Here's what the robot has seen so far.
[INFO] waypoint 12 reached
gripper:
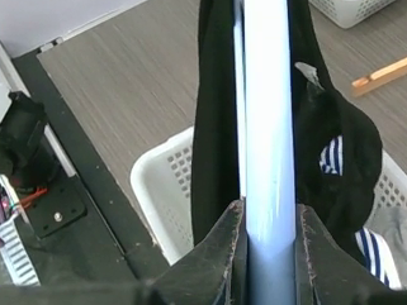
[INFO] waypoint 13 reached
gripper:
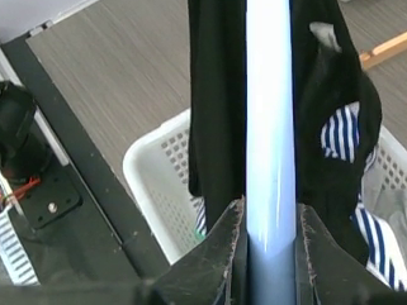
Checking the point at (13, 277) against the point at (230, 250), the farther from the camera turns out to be the point at (13, 277).
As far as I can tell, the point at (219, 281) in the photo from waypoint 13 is 3.3 inches from the camera.
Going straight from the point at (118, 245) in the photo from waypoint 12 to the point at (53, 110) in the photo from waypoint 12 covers 10.5 inches.
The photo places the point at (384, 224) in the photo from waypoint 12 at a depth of 20.7 inches.
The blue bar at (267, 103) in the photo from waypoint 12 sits 4.7 inches from the camera.
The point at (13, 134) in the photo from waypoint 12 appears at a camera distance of 24.3 inches.
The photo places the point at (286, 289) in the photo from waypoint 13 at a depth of 4.1 inches.
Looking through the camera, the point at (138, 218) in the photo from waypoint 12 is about 27.1 inches away.
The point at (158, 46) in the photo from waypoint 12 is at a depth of 33.7 inches.
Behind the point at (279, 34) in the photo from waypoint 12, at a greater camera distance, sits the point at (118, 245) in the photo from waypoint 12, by 21.4 inches.
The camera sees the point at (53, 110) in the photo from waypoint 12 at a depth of 32.1 inches.
